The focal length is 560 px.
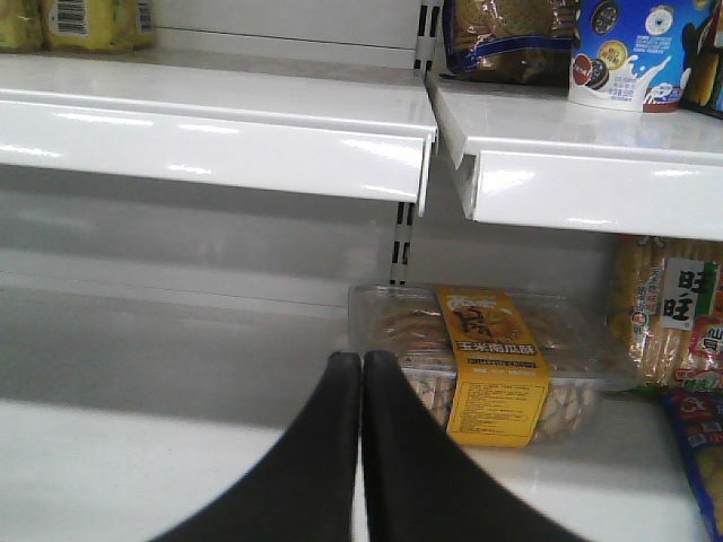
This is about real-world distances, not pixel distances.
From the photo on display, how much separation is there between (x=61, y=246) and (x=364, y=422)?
689 mm

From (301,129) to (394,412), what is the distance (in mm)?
179

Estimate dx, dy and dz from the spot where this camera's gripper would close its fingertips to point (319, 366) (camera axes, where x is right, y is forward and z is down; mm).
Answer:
(-45, 475, 92)

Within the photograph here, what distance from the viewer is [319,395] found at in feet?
0.31

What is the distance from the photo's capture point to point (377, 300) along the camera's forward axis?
0.55 meters

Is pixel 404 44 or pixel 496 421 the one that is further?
pixel 404 44

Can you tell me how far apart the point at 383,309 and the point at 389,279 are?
127 mm

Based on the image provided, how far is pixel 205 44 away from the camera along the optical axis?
0.58 metres

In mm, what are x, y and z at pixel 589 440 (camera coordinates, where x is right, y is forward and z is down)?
(207, 511, 171)

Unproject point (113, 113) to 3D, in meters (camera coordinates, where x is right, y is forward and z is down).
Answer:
(-0.110, 0.250, -0.062)

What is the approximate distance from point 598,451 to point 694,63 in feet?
1.08

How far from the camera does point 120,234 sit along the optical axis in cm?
67.0

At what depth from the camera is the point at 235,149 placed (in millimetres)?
248

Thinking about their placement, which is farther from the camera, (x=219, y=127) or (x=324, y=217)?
(x=324, y=217)

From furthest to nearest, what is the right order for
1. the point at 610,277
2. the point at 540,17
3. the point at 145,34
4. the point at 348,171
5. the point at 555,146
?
the point at 610,277 > the point at 145,34 > the point at 540,17 > the point at 348,171 > the point at 555,146

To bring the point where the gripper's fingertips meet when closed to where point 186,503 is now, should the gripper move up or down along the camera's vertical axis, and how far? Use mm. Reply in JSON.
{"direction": "down", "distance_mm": 157}

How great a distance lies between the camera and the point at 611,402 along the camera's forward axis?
56.9 centimetres

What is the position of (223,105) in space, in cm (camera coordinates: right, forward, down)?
(-6.5, 26.4, -6.9)

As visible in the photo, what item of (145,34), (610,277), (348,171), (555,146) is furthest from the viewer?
(610,277)

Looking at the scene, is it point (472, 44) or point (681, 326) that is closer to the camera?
point (472, 44)

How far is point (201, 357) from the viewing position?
1.962ft

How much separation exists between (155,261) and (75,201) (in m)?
0.11

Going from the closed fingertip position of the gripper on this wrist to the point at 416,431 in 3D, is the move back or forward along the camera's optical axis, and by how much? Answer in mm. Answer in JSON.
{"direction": "back", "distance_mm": 36}

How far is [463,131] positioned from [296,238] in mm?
427

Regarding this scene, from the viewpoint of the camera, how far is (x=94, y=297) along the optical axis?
27.55 inches

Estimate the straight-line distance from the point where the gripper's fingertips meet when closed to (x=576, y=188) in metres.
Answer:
0.14

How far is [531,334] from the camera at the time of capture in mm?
492
